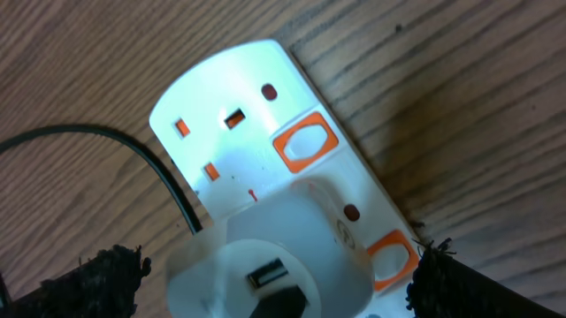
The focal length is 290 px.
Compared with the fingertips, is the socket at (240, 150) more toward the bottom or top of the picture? top
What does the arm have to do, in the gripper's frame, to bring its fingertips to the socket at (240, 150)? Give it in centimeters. left by 1.6 cm, up by 2.6 cm, forward by 3.3 cm
